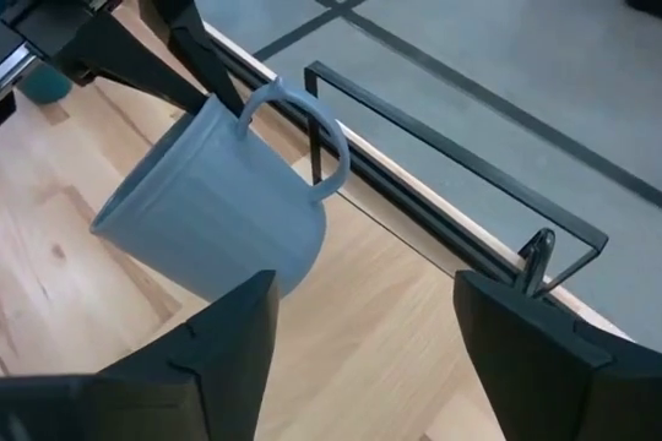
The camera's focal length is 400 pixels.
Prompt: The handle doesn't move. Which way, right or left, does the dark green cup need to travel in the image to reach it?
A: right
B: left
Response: A

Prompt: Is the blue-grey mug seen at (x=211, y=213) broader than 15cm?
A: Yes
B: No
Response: B

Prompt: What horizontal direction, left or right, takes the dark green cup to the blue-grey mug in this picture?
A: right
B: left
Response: A

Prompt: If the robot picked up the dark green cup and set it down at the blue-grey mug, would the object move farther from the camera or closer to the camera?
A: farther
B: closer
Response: B

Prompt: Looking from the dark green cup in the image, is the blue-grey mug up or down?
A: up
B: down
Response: B

